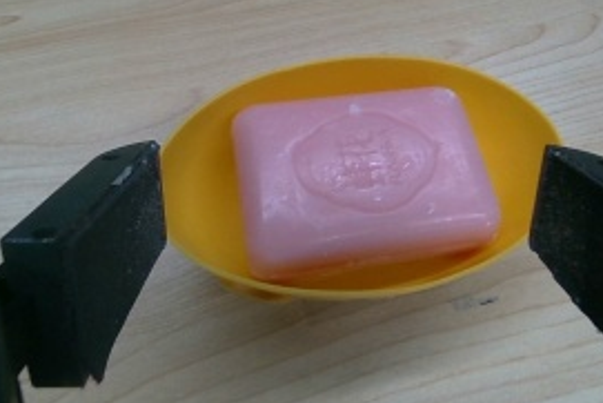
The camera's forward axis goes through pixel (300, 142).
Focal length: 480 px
Could you estimate the x, y, z coordinates of the pink soap bar relative to the camera? I'd like them in inches, and the axes are x right, y up, z backward.
Answer: [0.7, -0.4, -5.6]
